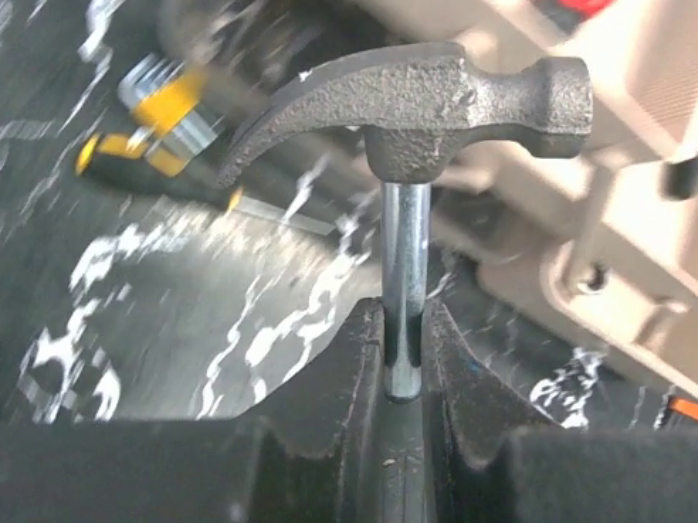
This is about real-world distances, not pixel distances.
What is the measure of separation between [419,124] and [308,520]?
73 mm

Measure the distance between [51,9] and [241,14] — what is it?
10.6 centimetres

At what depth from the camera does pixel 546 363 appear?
45.9cm

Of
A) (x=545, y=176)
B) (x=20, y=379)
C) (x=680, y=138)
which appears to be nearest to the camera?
(x=680, y=138)

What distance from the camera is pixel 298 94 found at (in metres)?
0.115

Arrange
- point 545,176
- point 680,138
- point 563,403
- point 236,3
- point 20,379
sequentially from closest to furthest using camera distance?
point 680,138, point 545,176, point 20,379, point 236,3, point 563,403

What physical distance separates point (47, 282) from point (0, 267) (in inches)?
0.93

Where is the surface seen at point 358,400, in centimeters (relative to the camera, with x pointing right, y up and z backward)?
(0.2, -1.9, -8.6)

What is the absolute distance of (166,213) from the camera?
372mm

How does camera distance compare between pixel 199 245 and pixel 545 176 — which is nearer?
pixel 545 176

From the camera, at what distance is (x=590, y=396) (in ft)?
1.548

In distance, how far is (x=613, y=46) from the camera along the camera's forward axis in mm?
244

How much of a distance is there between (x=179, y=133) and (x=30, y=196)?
8.6 cm

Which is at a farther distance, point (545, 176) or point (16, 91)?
point (16, 91)

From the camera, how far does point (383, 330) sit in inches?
5.02

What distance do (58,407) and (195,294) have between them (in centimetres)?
9.3

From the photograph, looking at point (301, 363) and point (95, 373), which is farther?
point (301, 363)

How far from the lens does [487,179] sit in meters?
0.275

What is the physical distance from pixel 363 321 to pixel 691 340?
1.413ft

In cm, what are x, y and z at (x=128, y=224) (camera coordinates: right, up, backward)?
(-12.5, 2.2, -36.5)

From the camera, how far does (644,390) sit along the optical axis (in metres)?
0.489

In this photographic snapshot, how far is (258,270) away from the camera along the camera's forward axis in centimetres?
38.9

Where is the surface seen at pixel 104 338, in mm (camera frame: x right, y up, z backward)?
(-136, -43, -360)
